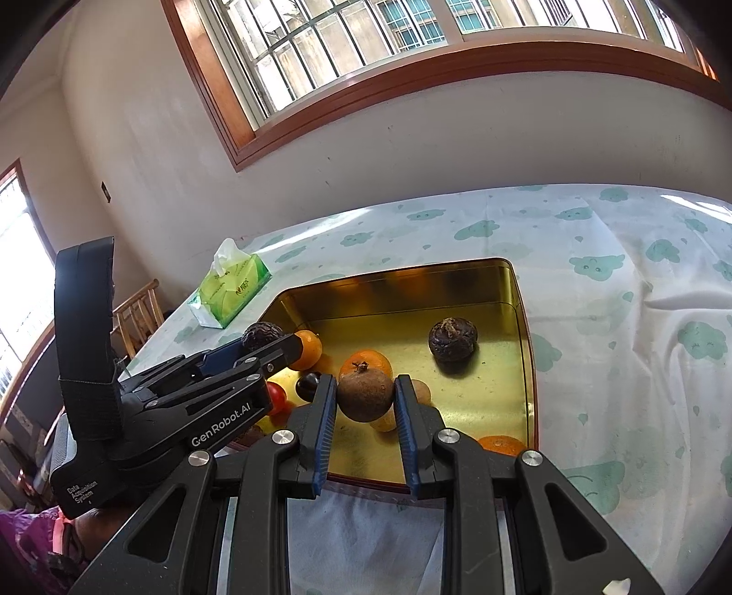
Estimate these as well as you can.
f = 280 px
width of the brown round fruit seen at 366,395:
0.9 inches.
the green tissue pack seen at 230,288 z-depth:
16.0 inches.
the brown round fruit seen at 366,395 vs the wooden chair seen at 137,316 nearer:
The brown round fruit.
